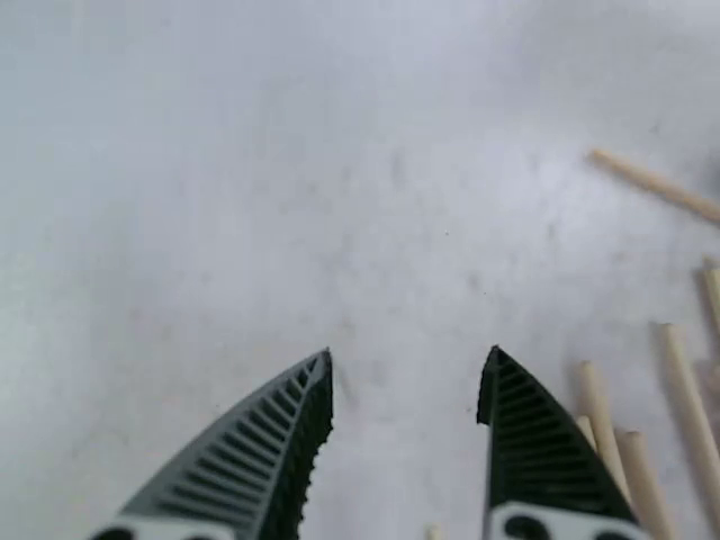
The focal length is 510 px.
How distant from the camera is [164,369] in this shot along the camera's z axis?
19.2cm

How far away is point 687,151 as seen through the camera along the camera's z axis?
192mm

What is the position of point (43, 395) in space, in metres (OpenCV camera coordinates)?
(-0.122, 0.048, 0.195)

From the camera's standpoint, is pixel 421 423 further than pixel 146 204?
No

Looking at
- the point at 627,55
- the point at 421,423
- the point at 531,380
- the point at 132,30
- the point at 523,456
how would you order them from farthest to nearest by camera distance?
the point at 132,30
the point at 627,55
the point at 421,423
the point at 531,380
the point at 523,456

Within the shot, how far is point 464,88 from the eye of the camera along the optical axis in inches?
8.46

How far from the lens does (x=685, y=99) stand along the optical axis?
0.199 meters

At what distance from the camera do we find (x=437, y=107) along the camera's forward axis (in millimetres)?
214

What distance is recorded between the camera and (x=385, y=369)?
0.181m

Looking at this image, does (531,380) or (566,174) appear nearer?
(531,380)

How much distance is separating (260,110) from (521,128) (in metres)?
0.112

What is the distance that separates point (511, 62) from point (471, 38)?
21 millimetres

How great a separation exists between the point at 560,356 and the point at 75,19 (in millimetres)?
282

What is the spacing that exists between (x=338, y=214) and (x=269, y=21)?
10.9 cm

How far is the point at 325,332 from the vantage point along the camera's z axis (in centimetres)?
18.8

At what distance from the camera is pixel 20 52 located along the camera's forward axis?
261 mm

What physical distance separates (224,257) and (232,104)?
7.4 centimetres

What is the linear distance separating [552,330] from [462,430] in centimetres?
4.7

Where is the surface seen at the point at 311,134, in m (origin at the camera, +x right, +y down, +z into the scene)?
(-0.021, -0.058, 0.218)

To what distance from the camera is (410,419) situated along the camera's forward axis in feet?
0.571

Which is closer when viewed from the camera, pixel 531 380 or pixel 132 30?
pixel 531 380

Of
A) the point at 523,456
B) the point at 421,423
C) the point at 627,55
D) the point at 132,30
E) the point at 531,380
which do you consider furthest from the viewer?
the point at 132,30

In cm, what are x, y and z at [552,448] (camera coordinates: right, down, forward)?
(3.6, 3.3, 9.5)
